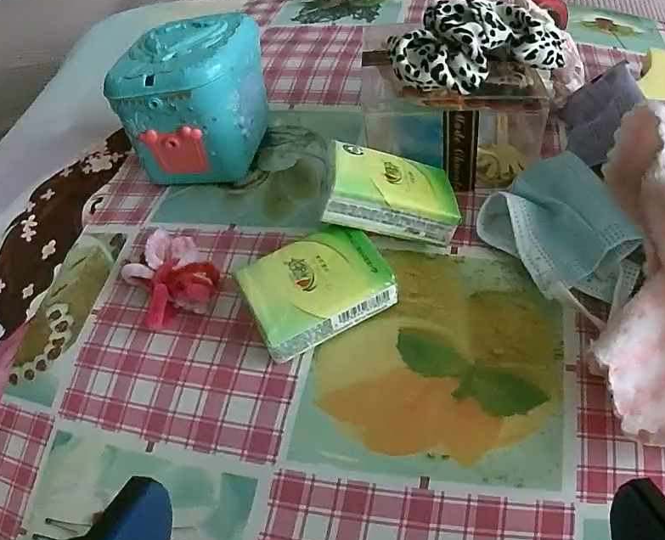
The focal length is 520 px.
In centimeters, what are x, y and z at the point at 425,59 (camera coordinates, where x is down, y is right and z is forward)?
(-9.8, 4.0, 22.3)

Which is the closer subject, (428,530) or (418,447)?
(428,530)

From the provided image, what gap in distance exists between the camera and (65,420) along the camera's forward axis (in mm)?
231

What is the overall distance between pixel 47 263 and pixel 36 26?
0.634 metres

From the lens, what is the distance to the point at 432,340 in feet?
0.754

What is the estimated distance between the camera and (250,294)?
23.2cm

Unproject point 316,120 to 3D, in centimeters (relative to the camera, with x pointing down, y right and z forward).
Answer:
(-10.2, -1.2, 34.9)

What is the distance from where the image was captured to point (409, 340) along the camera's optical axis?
0.760ft

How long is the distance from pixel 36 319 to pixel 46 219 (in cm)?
8.1

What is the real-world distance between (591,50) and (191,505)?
434 millimetres

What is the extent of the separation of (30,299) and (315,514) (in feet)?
0.723

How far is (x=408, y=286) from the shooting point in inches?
9.86

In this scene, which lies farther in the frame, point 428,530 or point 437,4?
point 437,4

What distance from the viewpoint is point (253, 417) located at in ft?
0.719

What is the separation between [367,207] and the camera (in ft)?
0.768

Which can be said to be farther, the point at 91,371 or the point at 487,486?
the point at 91,371

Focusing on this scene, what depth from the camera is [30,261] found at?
30.5 cm

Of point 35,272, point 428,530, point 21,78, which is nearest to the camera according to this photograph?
point 428,530

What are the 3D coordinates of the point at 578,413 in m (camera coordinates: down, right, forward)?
(0.059, 0.104, 0.196)

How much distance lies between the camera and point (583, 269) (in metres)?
0.222

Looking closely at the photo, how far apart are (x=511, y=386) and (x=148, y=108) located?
0.235 m

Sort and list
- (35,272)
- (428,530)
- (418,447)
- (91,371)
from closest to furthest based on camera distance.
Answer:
(428,530) → (418,447) → (91,371) → (35,272)

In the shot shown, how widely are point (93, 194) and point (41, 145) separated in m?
0.109
